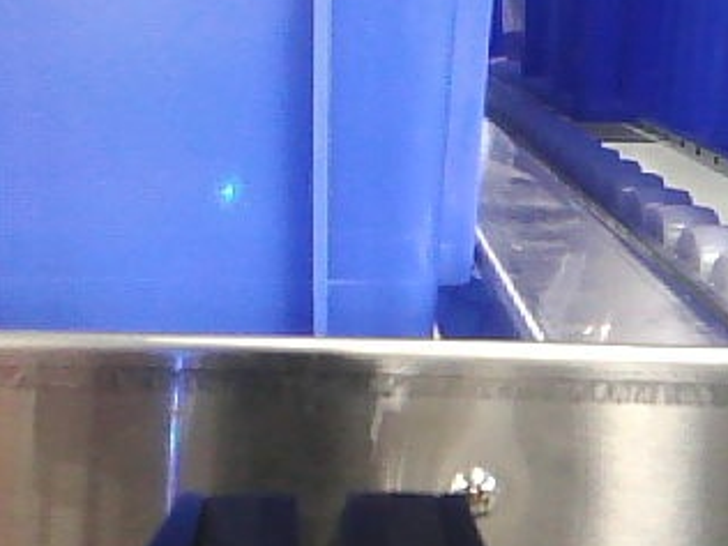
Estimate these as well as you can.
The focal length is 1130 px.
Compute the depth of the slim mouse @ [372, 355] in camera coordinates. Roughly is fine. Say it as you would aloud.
Slim mouse not found
